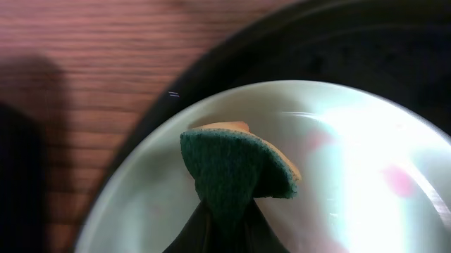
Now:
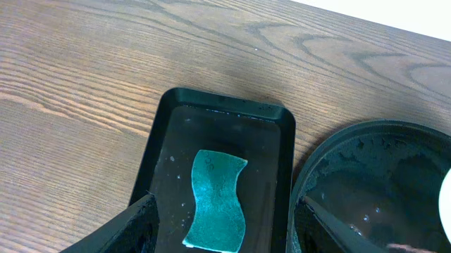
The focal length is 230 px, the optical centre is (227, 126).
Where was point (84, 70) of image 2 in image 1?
out of view
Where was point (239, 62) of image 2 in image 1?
out of view
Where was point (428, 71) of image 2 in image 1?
out of view
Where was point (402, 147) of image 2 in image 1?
[375, 63]
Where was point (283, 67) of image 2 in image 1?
out of view
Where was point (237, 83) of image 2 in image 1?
out of view
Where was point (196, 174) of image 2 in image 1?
out of view
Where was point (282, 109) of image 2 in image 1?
out of view
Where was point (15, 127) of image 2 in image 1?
out of view
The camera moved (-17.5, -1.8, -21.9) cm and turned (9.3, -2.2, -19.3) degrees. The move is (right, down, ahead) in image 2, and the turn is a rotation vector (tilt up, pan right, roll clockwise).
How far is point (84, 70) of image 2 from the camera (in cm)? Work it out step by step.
Same point in image 1: out of view, so can't triangulate
Depth: about 36.1 cm
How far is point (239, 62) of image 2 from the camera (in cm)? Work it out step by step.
Same point in image 1: out of view, so can't triangulate
Depth: about 38.8 cm
